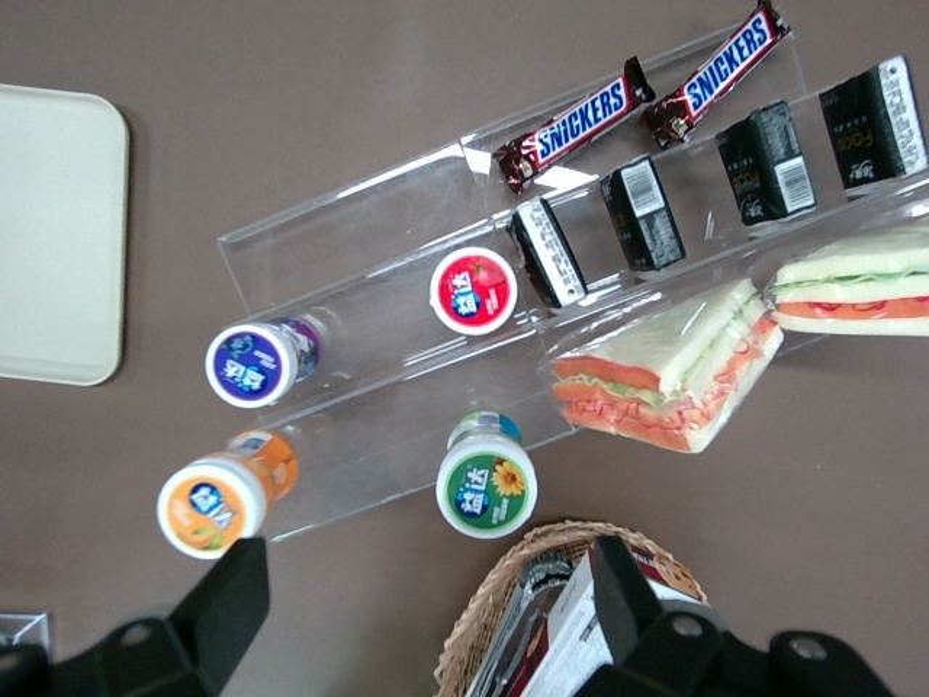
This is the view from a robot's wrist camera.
An instruction says 'move ___ from the red-lidded bottle near column 475, row 291 to reach the blue-lidded bottle near column 257, row 360' in the camera's view. Which word would make it wrong, right or left?
[1] right [2] left
Answer: 1
Sliding the red-lidded bottle near column 475, row 291 straight sideways in the image until it meets the orange-lidded bottle near column 218, row 501, which direction would it travel: right or left?
[1] right [2] left
Answer: 2
To blur out the blue-lidded bottle near column 257, row 360 for privacy, which half of the image can stay sharp, right or left?
[1] right [2] left
Answer: 1
Which way, right or left, should a helper shove the orange-lidded bottle near column 218, row 501, as seen by the camera, so the gap between it and the gripper shrinks?
[1] left [2] right
Answer: 2
